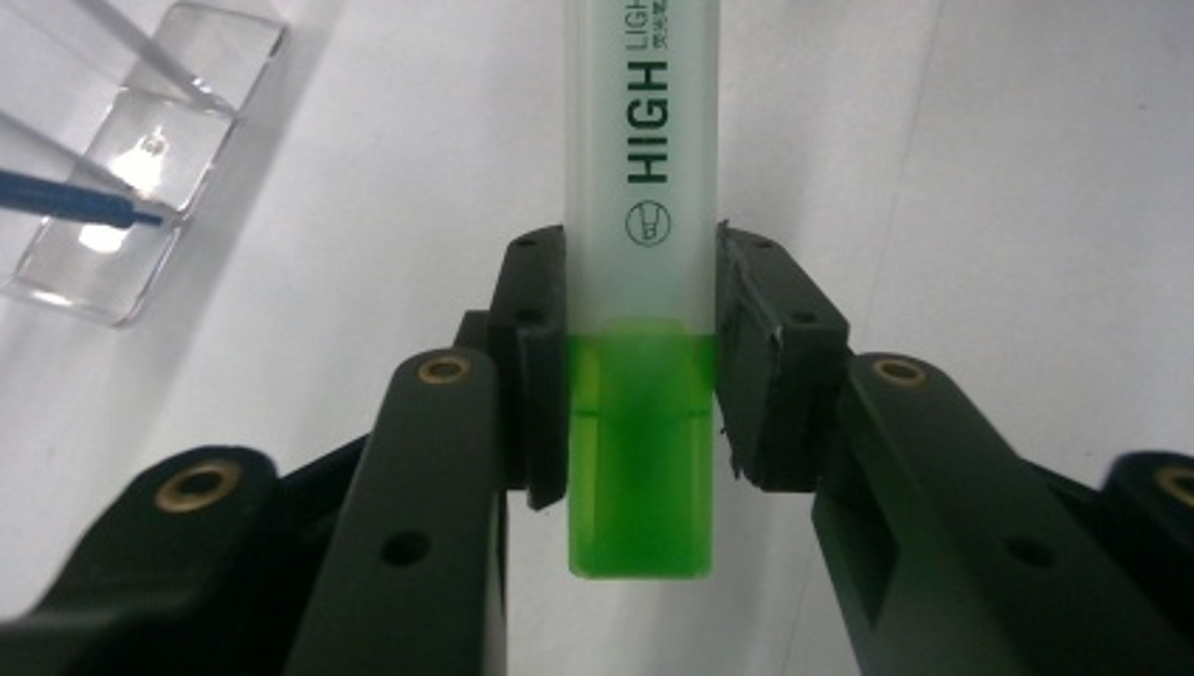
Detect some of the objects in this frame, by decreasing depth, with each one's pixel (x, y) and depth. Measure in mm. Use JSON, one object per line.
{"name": "clear plastic container", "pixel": [102, 97], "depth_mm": 229}
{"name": "blue pen", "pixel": [32, 195], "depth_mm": 177}

